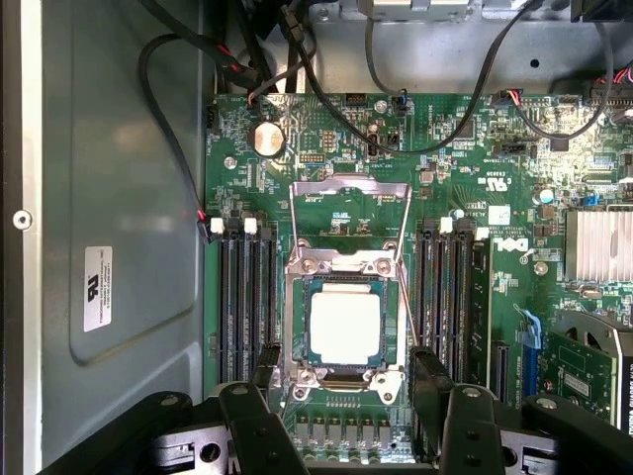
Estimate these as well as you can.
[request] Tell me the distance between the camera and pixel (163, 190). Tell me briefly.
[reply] About 19.7 centimetres from the camera.
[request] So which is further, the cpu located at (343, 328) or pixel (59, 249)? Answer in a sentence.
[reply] The more distant is the cpu located at (343, 328).
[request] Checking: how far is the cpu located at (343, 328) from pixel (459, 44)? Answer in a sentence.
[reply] They're about 20.0 centimetres apart.
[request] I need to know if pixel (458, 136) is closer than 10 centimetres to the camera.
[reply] No
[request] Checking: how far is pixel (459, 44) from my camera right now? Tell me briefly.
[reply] About 25.6 centimetres.
